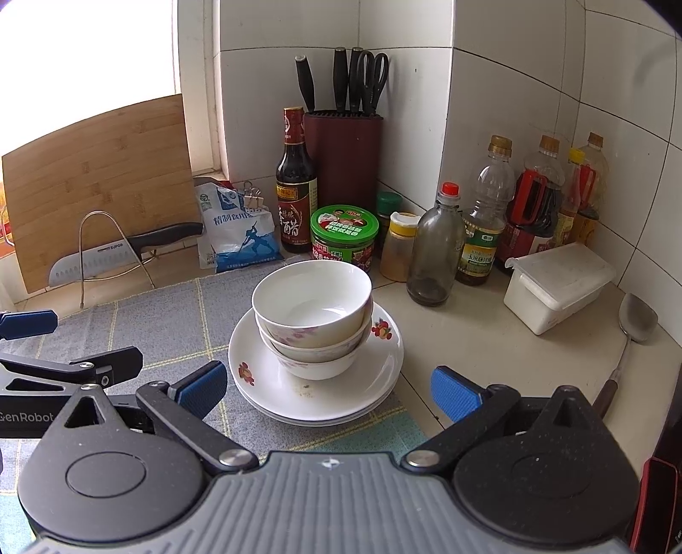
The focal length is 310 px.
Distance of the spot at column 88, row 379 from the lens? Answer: Close to 0.109 meters.
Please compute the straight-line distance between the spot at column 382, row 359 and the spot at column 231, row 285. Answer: approx 0.262 meters
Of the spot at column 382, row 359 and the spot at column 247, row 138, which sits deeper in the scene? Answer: Looks like the spot at column 247, row 138.
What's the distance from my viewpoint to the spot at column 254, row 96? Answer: Approximately 0.457 meters.
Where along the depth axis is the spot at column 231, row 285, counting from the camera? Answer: The camera is 0.467 meters from the spot at column 231, row 285.
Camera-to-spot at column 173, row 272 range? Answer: It's roughly 0.497 meters from the lens.
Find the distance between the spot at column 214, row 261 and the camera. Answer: Looks like 0.518 meters.
